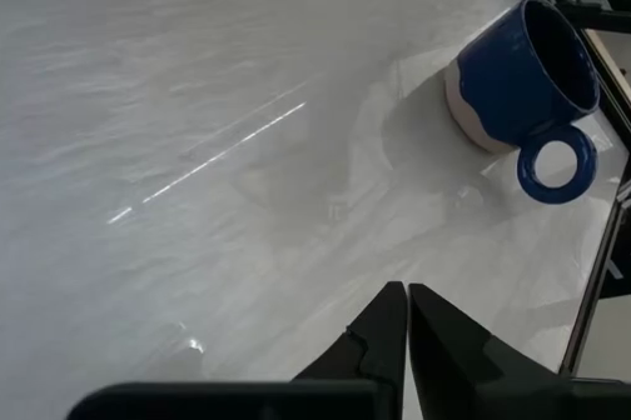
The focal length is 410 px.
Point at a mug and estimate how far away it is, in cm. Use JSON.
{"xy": [521, 76], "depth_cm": 31.3}
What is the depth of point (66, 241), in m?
0.177
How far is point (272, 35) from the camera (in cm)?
27.6
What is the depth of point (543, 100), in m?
0.314
